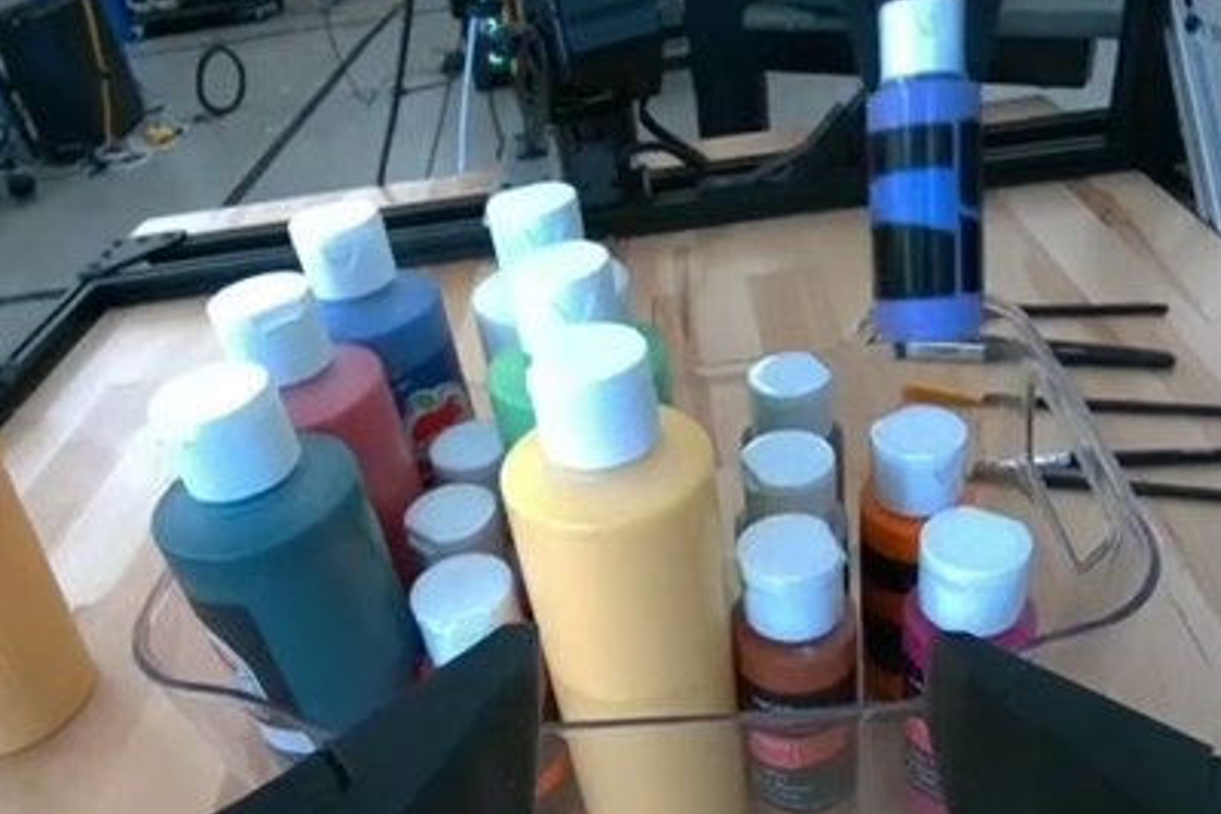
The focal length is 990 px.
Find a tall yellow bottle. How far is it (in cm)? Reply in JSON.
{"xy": [607, 475], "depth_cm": 21.4}
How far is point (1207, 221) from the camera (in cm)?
58.8
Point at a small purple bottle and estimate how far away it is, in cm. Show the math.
Location: (925, 102)
Edge pixels: (870, 168), (977, 168)
Size in the image = 977 - 870 = 107 px
Actual size ≈ 3.1 cm
Depth = focal length × actual size / size in the image = 990 × 3.1 / 107 = 28.7 cm
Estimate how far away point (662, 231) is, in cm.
68.2
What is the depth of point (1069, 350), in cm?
49.0
